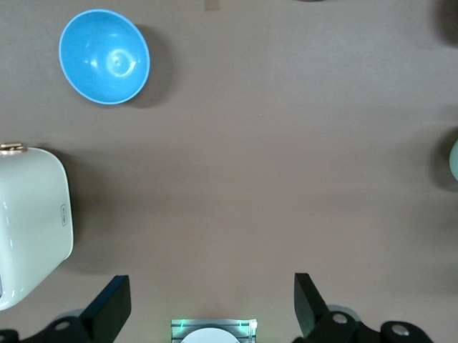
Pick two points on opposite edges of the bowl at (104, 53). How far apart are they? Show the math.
True size ≈ 13.5 cm
Opposite edges: (59, 56), (149, 56)
Apparent size = 149 - 59 = 90 px
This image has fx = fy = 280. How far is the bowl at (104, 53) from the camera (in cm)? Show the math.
Depth = focal length · true size / apparent size = 280 · 13.5 / 90 = 42.0 cm
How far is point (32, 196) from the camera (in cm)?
42.0
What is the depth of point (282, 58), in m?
0.475
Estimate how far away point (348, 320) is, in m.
0.102
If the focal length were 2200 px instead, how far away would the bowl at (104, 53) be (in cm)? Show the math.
Depth = focal length · true size / apparent size = 2200 · 13.5 / 90 = 330.0 cm
